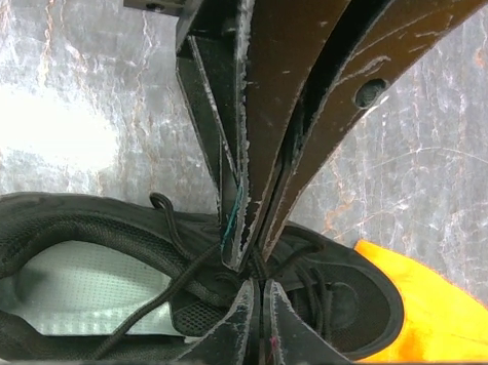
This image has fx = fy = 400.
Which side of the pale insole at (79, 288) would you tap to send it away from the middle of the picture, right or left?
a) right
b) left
a
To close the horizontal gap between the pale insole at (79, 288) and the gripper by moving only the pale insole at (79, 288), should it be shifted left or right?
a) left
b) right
b
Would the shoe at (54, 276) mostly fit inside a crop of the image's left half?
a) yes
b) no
a
